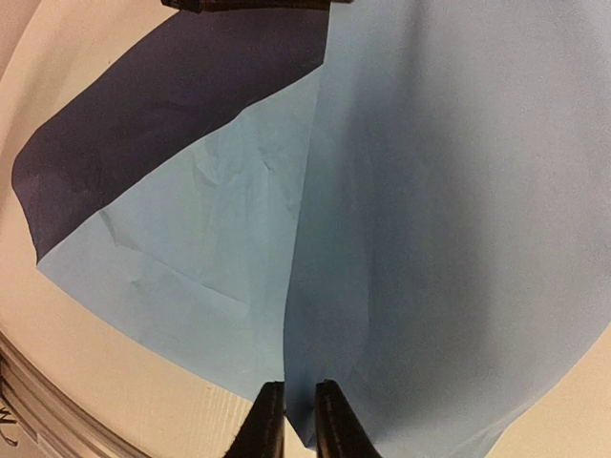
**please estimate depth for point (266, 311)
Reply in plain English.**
Close to 0.192 metres.

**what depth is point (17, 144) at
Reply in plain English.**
I'd estimate 0.303 metres.

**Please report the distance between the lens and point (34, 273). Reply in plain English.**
The depth is 0.263 metres.

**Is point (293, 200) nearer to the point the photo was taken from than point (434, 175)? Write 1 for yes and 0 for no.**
0

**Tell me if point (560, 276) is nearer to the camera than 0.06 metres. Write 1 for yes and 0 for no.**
0

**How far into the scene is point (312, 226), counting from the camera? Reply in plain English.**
Roughly 0.182 metres.

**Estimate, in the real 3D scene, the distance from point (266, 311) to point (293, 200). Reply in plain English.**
It's about 0.067 metres.

